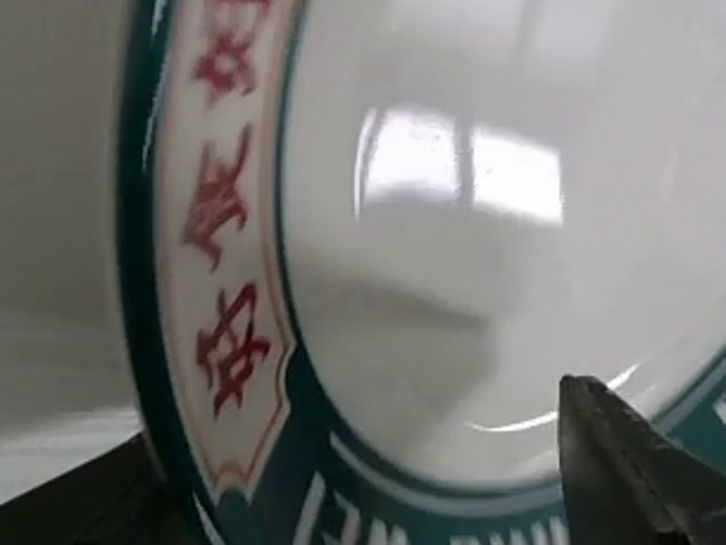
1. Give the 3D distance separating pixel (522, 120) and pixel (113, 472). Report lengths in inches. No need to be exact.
roughly 3 inches
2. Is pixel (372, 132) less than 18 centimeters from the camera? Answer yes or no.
yes
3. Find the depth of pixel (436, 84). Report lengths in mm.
It's 139 millimeters away.
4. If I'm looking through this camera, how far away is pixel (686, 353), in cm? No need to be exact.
20 centimeters or so.
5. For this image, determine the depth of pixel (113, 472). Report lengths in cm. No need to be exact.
Depth: 10 centimeters.
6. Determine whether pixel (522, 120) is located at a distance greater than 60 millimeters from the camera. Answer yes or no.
yes
